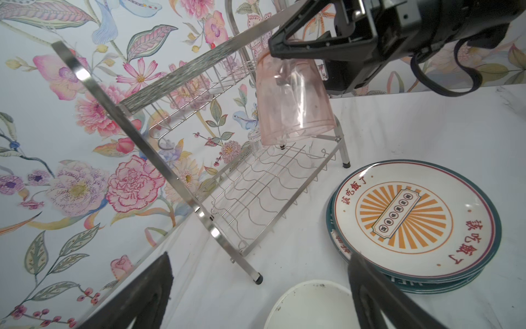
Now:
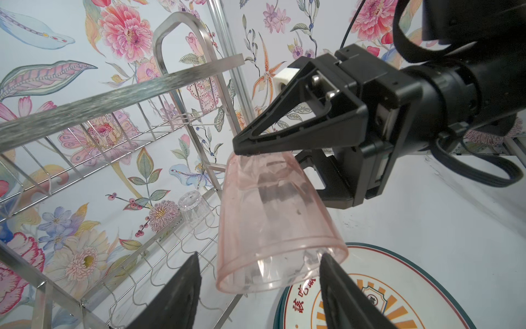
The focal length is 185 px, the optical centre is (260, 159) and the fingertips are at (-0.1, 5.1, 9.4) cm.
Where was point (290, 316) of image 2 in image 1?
[339, 206]
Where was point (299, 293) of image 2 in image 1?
[346, 193]
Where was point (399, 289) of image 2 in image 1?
[433, 188]
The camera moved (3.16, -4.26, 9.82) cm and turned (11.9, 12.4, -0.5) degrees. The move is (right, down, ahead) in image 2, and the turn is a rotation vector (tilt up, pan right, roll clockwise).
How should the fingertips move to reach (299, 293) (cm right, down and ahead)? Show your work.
Same point in image 1: (346, 193)
Lens distortion: small, but non-square pixels can throw off triangulation
Depth by eye ≈ 26.8 cm
Right of the camera ≈ 5.6 cm
Down from the camera ≈ 18.1 cm
From the fingertips = (right, down, depth) - fingertips = (5.6, 18.1, 26.8) - (-0.1, 5.1, 9.4) = (5.7, 13.0, 17.4) cm
Between the fingers? no
